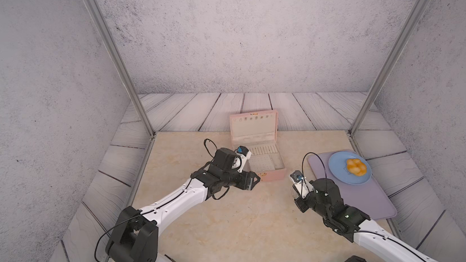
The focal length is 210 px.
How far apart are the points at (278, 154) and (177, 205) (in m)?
0.633
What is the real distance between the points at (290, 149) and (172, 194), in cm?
77.2
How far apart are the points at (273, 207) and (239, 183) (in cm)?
28.3
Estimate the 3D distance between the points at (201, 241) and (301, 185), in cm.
46.3
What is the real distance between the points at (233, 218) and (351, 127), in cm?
85.8
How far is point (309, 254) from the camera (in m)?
0.814
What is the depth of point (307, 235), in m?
0.861
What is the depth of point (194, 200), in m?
0.567
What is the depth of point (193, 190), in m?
0.560
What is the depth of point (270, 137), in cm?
107.6
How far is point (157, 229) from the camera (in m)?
0.437
